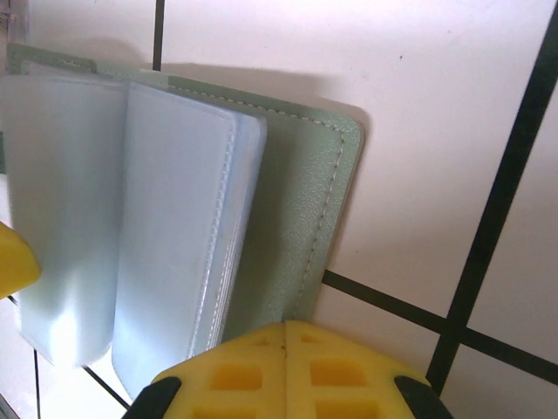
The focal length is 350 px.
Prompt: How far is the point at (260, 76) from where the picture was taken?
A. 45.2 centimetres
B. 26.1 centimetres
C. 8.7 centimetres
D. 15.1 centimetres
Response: C. 8.7 centimetres

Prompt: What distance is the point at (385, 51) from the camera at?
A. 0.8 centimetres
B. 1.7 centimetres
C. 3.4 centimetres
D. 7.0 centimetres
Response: D. 7.0 centimetres

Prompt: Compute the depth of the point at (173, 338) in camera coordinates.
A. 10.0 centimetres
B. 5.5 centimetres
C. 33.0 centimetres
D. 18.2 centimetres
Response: A. 10.0 centimetres

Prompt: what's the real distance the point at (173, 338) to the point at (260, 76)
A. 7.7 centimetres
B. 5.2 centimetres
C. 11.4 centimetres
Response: A. 7.7 centimetres

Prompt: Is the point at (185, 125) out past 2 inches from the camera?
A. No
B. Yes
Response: B. Yes

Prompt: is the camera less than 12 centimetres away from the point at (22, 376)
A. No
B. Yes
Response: A. No

